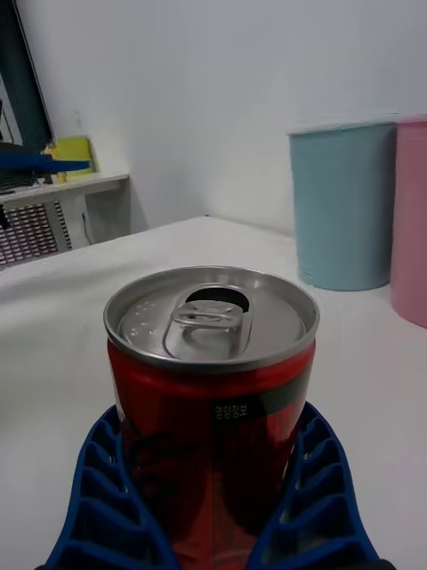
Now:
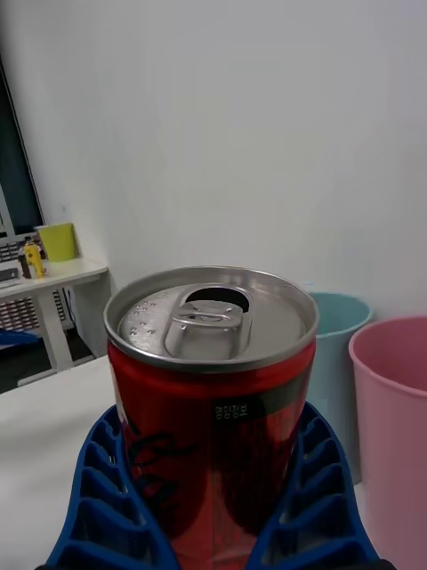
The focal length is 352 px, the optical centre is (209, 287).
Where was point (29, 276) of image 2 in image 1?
[51, 181]
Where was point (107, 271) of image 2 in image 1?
[127, 178]
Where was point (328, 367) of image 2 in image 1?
[369, 160]
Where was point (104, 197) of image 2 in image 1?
[126, 93]
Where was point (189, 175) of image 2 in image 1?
[225, 40]
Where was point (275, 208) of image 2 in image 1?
[316, 51]
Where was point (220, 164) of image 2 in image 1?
[260, 16]
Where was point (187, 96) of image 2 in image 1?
out of view
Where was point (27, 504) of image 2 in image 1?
[85, 310]
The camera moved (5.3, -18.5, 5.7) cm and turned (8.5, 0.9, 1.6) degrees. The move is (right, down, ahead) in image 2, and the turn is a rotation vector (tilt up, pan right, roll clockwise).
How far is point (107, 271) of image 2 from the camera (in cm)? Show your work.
In image 1: (127, 178)
Lens distortion: small
Without the rotation = (127, 178) rotated by (-8.5, -0.9, -1.6) degrees = (122, 235)
Parallax in y = 235 - 271 = -36 px
Pixels from centre = 235 - 287 = -52 px
Depth = (focal length * move down - pixels from centre * move ahead) / parallax = (352 * (-18.5) - (-52) * 5.7) / (-36) = (-6512 - (-296.4)) / (-36) = -6215.6 / (-36) = 172.7 cm
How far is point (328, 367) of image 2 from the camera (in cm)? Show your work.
In image 1: (369, 160)
Lens distortion: small
Without the rotation = (369, 160) rotated by (-8.5, -0.9, -1.6) degrees = (353, 213)
Parallax in y = 213 - 367 = -154 px
Pixels from centre = 213 - 287 = -74 px
Depth = (focal length * move down - pixels from centre * move ahead) / parallax = (352 * (-18.5) - (-74) * 5.7) / (-154) = (-6512 - (-421.8)) / (-154) = -6090.2 / (-154) = 39.5 cm
